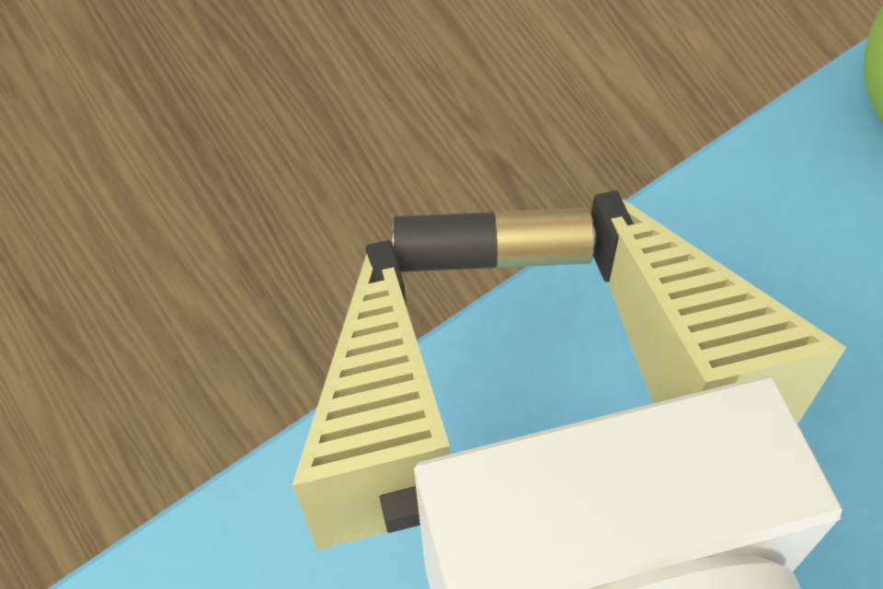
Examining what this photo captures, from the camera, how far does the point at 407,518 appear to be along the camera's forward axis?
7.78 inches

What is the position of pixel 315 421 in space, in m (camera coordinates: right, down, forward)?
(-0.026, 0.026, 0.195)

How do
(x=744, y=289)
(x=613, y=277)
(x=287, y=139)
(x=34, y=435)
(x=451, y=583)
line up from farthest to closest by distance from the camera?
1. (x=287, y=139)
2. (x=34, y=435)
3. (x=613, y=277)
4. (x=744, y=289)
5. (x=451, y=583)

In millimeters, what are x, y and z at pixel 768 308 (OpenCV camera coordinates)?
(72, 3, 209)

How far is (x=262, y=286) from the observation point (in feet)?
4.045

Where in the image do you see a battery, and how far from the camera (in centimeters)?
[494,239], 23.4 centimeters

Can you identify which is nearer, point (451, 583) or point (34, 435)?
point (451, 583)

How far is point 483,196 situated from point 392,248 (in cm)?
103.5

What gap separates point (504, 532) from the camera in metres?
0.167

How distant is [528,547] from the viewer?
16.5 centimetres

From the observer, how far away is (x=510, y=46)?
51.32 inches

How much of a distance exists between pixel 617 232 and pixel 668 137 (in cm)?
108.8

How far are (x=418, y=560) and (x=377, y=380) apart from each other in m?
0.159

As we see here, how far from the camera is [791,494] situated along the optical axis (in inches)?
6.69

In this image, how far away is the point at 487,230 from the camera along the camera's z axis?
23.4 cm

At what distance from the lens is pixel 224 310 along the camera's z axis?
122.7 centimetres

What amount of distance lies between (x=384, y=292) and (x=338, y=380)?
0.092 feet

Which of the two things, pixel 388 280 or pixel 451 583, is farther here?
pixel 388 280
